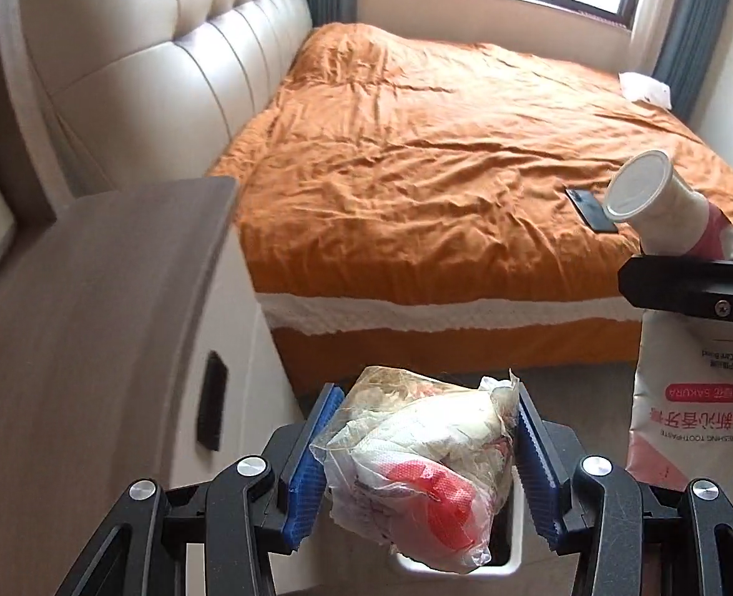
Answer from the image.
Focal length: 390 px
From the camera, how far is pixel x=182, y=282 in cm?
23.1 centimeters
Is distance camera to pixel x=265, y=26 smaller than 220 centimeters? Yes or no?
Yes
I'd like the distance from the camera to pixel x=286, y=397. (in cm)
55.8 centimeters
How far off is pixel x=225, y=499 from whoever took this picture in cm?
6.7 centimeters
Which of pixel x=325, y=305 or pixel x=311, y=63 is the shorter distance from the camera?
Pixel x=325, y=305
